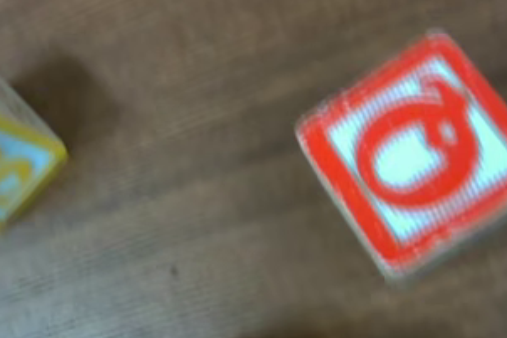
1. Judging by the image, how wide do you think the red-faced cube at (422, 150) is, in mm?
31 mm
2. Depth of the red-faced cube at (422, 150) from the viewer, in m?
0.088 m
